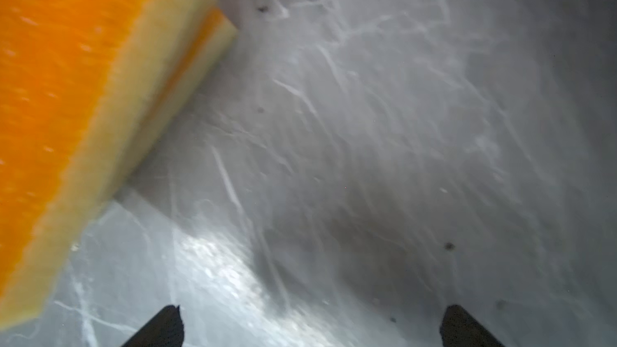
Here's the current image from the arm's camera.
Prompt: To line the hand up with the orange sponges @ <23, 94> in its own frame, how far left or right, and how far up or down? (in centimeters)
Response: left 7.3 and up 7.0

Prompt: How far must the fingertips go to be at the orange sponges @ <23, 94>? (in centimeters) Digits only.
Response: 10.2

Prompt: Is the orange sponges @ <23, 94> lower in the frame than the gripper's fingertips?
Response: no

